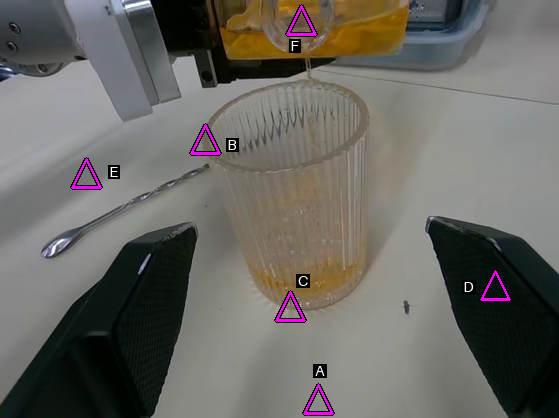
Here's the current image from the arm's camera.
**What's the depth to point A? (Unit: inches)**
5.9 in

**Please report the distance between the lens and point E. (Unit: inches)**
12.1 in

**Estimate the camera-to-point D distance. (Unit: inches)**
2.8 in

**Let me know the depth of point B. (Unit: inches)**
5.6 in

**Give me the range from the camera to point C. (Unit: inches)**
7.1 in

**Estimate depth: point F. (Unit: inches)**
5.5 in

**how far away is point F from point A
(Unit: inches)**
6.3 in

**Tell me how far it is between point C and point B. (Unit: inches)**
3.8 in

